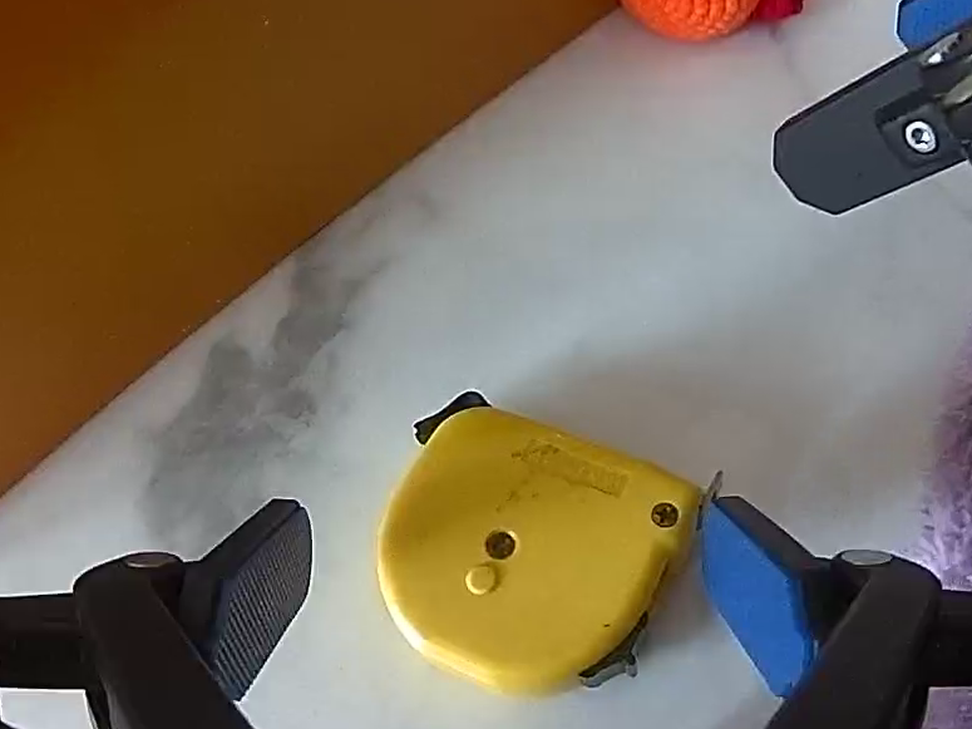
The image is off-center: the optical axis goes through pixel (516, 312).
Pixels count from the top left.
Q1. Measured from the camera, what are the coordinates of the yellow tape measure along x right, y down, z forward? Please use mm.
A1. (2, 41, 154)

